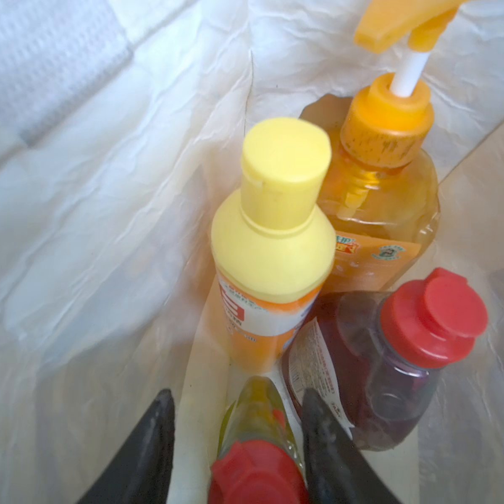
After exchanging the positions of the yellow cap at pixel (285,145) and the dark-red bottle at pixel (372,349), would the camera see the dark-red bottle at pixel (372,349) as the more distant of the two?
A: no B: yes
Answer: A
To close the gap between the yellow cap at pixel (285,145) and the red cap at pixel (434,317) by moving only the yellow cap at pixel (285,145), which way should the arm slide it in the image, left or right?
A: right B: left
Answer: A
With y measured upward from the image's bottom edge, is the y of the yellow cap at pixel (285,145) greater than the y of the red cap at pixel (434,317)?
A: no B: yes
Answer: B
If the red cap at pixel (434,317) were moved slightly rightward in the frame, would it get farther from the yellow cap at pixel (285,145) in the image?
A: no B: yes
Answer: B
If the items were listed from top to bottom as they appear in the image, would the yellow cap at pixel (285,145) come after the red cap at pixel (434,317)?
A: no B: yes
Answer: A
